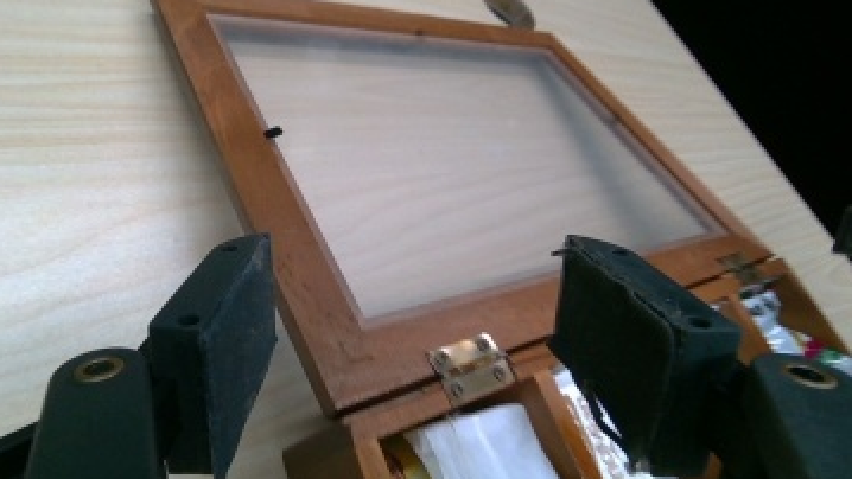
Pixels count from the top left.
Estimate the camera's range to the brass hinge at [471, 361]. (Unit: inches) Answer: Approx. 5.7 in
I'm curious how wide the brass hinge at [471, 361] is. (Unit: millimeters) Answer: Approx. 15 mm
